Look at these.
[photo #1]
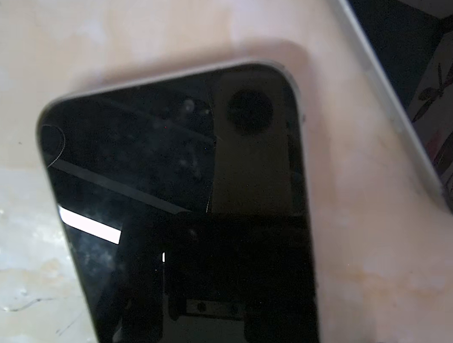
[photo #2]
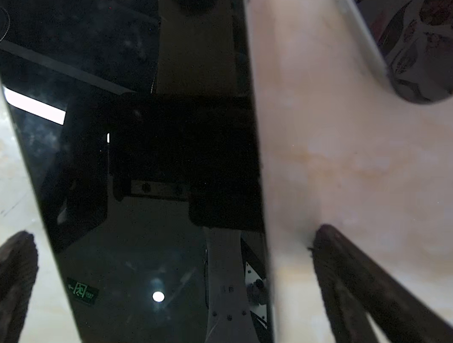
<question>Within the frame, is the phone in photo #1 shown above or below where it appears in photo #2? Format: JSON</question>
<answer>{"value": "below"}</answer>
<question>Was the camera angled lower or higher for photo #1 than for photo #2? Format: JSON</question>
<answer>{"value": "higher"}</answer>
